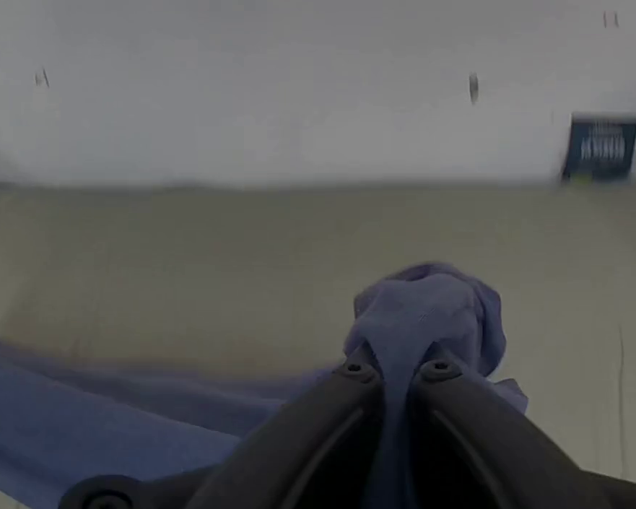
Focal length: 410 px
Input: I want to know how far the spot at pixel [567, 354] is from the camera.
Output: Close to 43.0 cm.
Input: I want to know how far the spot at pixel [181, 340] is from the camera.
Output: Close to 54.8 cm.
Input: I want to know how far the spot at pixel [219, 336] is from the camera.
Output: Close to 54.8 cm.
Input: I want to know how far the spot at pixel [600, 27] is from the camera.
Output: Close to 56.1 cm.
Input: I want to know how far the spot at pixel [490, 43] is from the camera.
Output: Close to 62.6 cm.
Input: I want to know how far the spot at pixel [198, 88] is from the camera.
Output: Close to 75.8 cm.
